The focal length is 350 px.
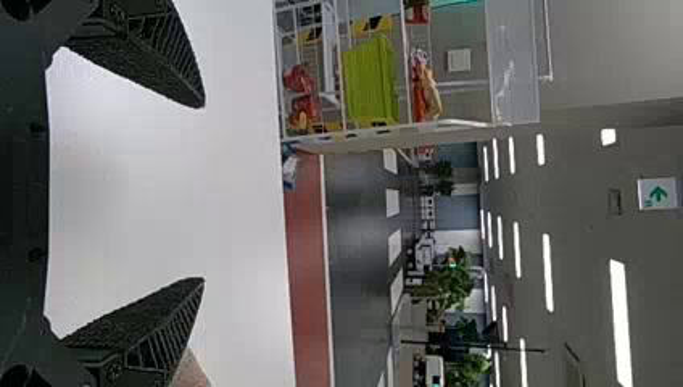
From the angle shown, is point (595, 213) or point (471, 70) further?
point (595, 213)

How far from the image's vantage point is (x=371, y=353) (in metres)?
4.634

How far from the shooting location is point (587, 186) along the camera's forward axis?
422.9cm

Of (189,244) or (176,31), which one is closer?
(176,31)

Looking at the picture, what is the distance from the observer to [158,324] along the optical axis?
142mm

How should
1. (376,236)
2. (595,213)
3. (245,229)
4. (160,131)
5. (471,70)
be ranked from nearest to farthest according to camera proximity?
(160,131)
(245,229)
(471,70)
(595,213)
(376,236)

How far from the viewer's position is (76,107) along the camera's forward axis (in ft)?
0.723

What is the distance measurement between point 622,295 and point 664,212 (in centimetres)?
109.7

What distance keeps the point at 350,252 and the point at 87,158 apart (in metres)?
3.833

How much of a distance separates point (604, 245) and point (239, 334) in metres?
4.616

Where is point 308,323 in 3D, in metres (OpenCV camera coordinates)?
(-0.254, 1.002, 2.658)

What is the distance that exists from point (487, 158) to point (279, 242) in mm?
7887

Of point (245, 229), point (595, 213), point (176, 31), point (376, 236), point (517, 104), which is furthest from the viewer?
point (376, 236)

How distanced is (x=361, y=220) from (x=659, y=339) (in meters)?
3.088

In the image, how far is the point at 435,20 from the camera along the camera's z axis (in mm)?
2082

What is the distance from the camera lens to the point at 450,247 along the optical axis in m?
7.876

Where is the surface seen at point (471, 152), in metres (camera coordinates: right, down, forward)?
(2.961, -0.907, 7.969)

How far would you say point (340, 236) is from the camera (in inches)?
143.94

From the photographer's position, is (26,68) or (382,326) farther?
(382,326)

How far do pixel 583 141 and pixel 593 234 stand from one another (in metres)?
1.134

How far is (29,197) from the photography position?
0.087 m

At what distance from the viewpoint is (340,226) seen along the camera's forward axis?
12.065 ft

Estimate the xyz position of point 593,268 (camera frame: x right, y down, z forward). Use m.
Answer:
(3.011, 0.914, 4.129)
